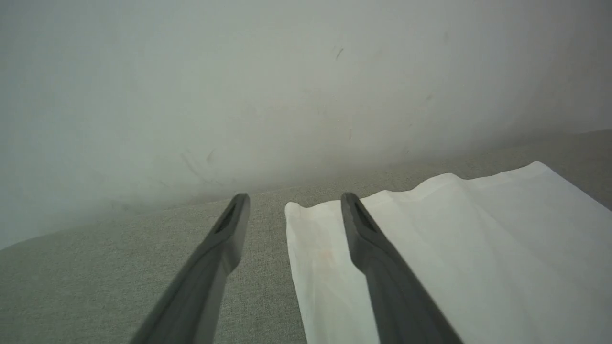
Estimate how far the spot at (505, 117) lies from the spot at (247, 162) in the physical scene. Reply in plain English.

The Euclidean distance from the spot at (247, 162) to the spot at (505, 117) measures 18.2 inches.

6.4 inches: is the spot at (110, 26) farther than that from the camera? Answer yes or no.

Yes

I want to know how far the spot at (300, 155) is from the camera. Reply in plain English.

From the lens, the spot at (300, 155) is about 15.8 inches away.

